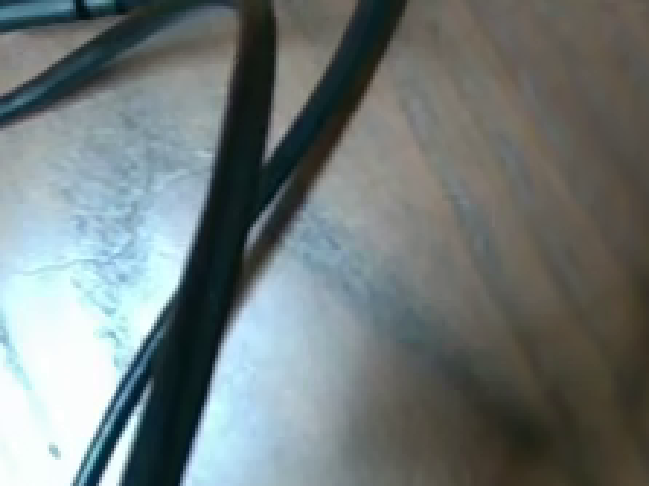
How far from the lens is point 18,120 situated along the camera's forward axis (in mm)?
181

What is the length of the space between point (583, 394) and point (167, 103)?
0.091m

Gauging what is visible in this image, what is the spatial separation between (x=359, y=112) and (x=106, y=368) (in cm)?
6.7

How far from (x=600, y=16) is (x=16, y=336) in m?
0.121

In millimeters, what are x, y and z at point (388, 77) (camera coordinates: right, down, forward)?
(11, -28, 168)

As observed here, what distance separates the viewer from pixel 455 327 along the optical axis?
166 millimetres

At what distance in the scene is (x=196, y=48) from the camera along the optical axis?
0.574ft

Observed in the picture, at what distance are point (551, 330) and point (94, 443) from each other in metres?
0.088

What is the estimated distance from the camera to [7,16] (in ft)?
0.587

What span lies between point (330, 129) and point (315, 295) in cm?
2.9

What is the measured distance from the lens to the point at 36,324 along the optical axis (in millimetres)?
181

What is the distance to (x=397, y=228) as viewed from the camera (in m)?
0.168

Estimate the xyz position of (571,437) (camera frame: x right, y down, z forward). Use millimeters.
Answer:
(43, 34, 162)

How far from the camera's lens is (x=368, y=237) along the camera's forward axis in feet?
0.554

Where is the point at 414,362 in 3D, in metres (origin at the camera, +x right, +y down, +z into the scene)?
(0.016, 0.021, 0.167)

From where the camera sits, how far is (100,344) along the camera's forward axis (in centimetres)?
17.8

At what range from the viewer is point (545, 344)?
16.3 centimetres

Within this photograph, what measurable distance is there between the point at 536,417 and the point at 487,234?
0.033m
